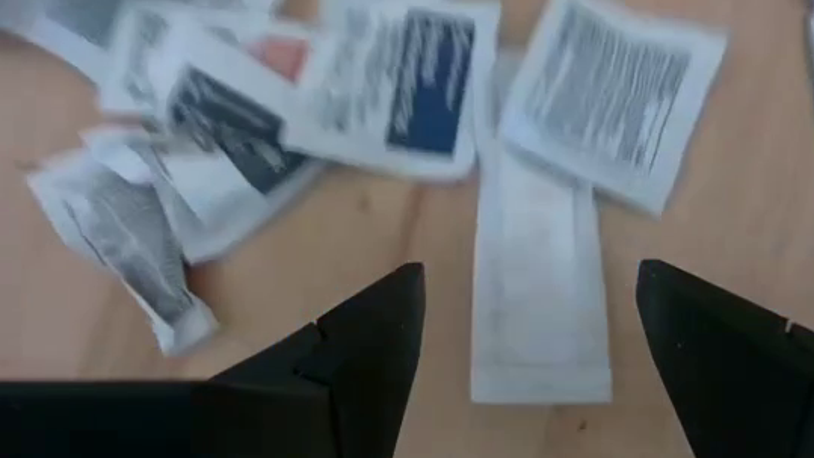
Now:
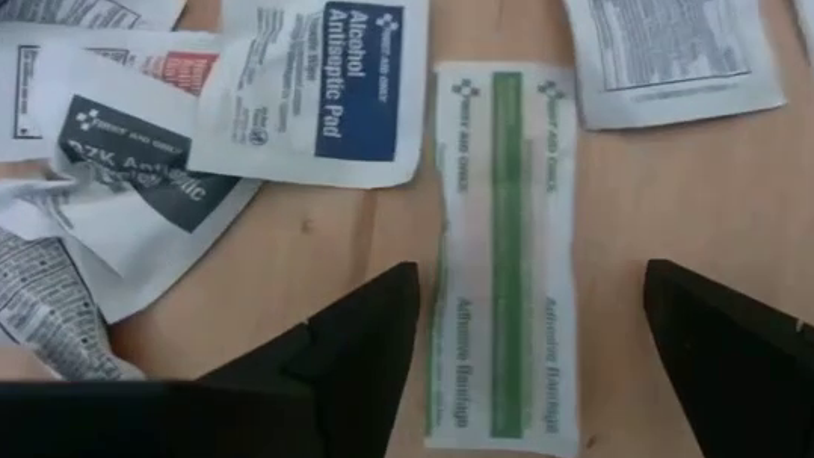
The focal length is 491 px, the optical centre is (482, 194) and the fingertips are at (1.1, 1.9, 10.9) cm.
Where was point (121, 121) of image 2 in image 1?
[223, 94]
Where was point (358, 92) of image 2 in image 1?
[427, 94]
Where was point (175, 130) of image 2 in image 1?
[268, 108]
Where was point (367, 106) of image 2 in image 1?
[434, 107]
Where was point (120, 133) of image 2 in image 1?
[220, 104]
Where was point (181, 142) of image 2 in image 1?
[272, 119]
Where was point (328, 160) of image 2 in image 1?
[394, 151]
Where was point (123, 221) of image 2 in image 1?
[211, 178]
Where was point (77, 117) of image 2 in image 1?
[188, 84]
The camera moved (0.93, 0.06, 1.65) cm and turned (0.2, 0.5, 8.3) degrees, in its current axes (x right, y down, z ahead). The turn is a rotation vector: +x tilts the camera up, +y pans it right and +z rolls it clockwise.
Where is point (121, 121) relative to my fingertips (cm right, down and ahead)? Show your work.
In image 1: (223, 94)
Lens distortion: small
Corrected for the turn = (223, 94) rotated by (-0.2, -0.5, -8.3) degrees = (206, 134)
Shift in x = 206 − 121 = 85 px
Pixels from centre = 206 − 482 = -276 px
Depth = (focal length × move right − pixels from centre × move ahead) ÷ shift = (491 × 0.93 − (-276) × 1.65) ÷ 85 = (456.63 − (-455.4)) ÷ 85 = 912.03 ÷ 85 = 10.7 cm
Right of the camera = (x − centre x) × depth ÷ focal length = (121 − 482) × 10.7 ÷ 491 = -7.9 cm
Down from the camera = (y − centre y) × depth ÷ focal length = (121 − 194) × 10.7 ÷ 491 = -1.6 cm
From the fingertips = (right, down, depth) − fingertips = (-7.9, -1.6, 10.7) − (1.1, 1.9, 10.9) = (-9.0, -3.5, -0.2) cm
Is that point where the fingertips would close? no
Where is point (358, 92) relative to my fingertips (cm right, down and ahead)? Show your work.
In image 1: (427, 94)
Lens distortion: small
Corrected for the turn = (427, 94) rotated by (-0.2, -0.5, -8.3) degrees = (409, 105)
Shift in x = 409 − 358 = 51 px
Pixels from centre = 409 − 482 = -73 px
Depth = (focal length × move right − pixels from centre × move ahead) ÷ shift = (491 × 0.93 − (-73) × 1.65) ÷ 51 = (456.63 − (-120.45)) ÷ 51 = 577.08 ÷ 51 = 11.3 cm
Right of the camera = (x − centre x) × depth ÷ focal length = (358 − 482) × 11.3 ÷ 491 = -2.9 cm
Down from the camera = (y − centre y) × depth ÷ focal length = (92 − 194) × 11.3 ÷ 491 = -2.3 cm
From the fingertips = (right, down, depth) − fingertips = (-2.9, -2.3, 11.3) − (1.1, 1.9, 10.9) = (-4.0, -4.2, 0.4) cm
Is that point where the fingertips would close? no
